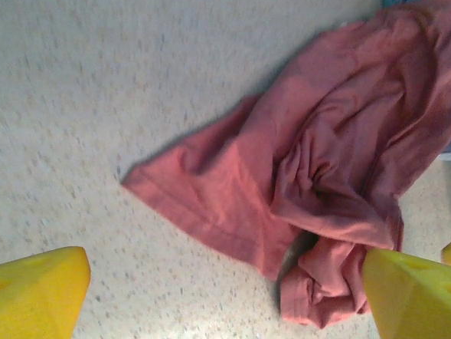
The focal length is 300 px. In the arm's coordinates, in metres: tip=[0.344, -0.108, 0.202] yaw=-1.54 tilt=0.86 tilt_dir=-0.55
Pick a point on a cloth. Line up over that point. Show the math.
Cloth: pixel (318, 155)
Where the gripper would land: (106, 234)
Gap right in the image ≈ 0.219 m
Gap up in the image ≈ 0.085 m
Image right, in the arm's axes = (cos(yaw), sin(yaw)) = (cos(-1.54), sin(-1.54)) = (0.031, -1.000)
Image up, in the arm's axes = (-sin(yaw), cos(yaw)) = (1.000, 0.031)
Move = gap right · image right + gap up · image up = 0.219 · (0.031, -1.000) + 0.085 · (1.000, 0.031) = (0.092, -0.216) m
Target = tip + move = (0.344, -0.108) + (0.092, -0.216) = (0.436, -0.324) m
Distance to move = √(0.092² + (-0.216)²) = 0.235 m
Lined up to begin with (within 0.02 m)? 0.235 ≥ 0.02, so no
